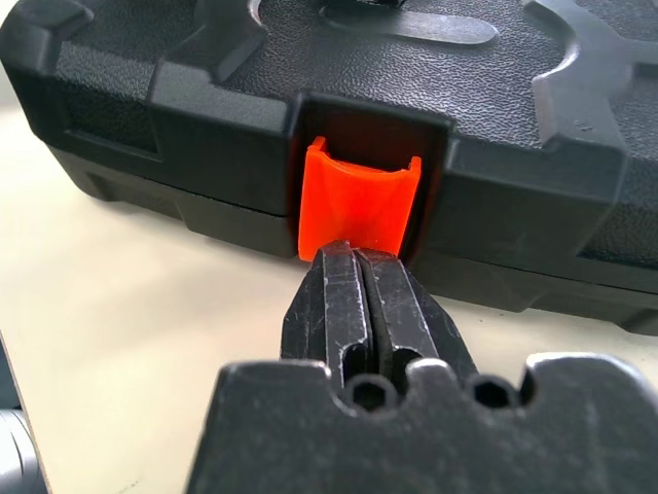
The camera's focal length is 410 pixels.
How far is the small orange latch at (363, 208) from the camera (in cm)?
10.3
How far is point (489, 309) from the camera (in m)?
0.12
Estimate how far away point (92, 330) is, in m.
0.12
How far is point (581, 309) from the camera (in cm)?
12.0
